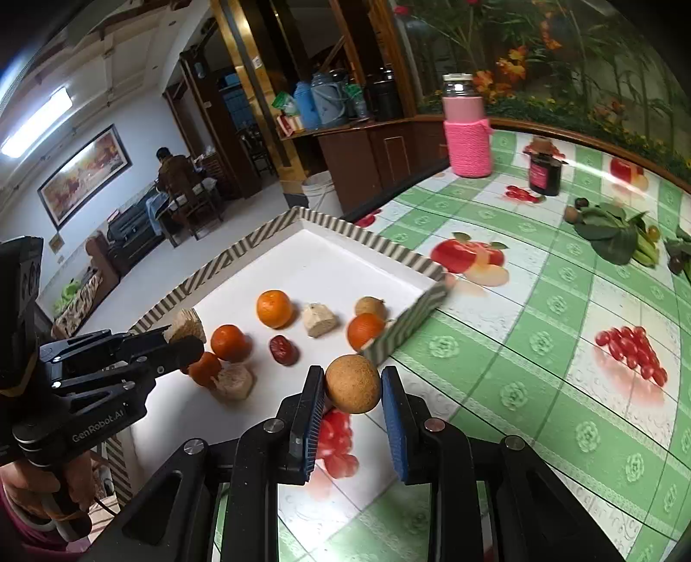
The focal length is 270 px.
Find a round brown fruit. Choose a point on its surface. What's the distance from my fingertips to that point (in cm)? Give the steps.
Where the fingertips would meet: pixel (349, 381), depth ≈ 12.9 cm
Round brown fruit: pixel (353, 384), depth ≈ 11.2 cm
Ahead = object depth - fingertip depth = 11.2 - 12.9 = -1.7 cm
Right of the fingertips ≈ 0.1 cm
Down from the fingertips ≈ -0.4 cm
Straight-line distance = √(ahead² + right² + down²) = √((-1.7)² + 0.1² + (-0.4)²) = 1.7 cm
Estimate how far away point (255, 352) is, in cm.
22.9
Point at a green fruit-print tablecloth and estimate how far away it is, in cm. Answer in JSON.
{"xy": [540, 389], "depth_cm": 14.6}
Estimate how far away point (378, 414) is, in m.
0.17
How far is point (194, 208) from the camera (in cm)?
265.8
